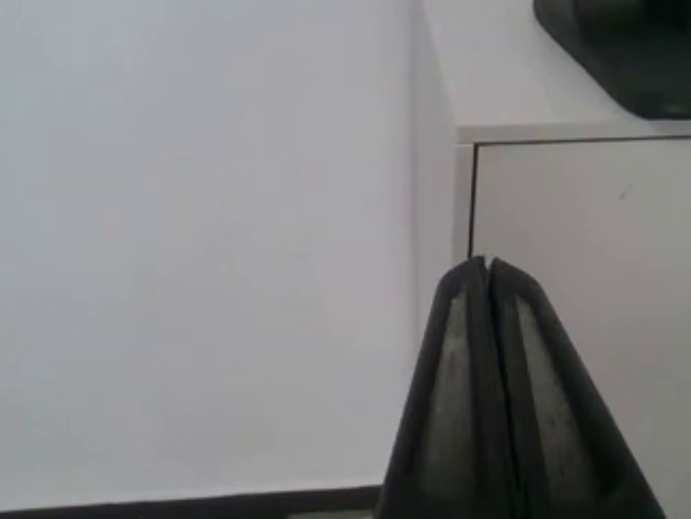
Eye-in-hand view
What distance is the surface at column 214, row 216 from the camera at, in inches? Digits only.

30.7

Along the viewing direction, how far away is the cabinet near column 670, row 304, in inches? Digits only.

18.0

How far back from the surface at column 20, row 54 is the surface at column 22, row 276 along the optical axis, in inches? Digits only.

5.6

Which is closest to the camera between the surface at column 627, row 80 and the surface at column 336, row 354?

surface at column 627, row 80

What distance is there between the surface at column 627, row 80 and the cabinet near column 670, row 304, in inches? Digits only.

6.5

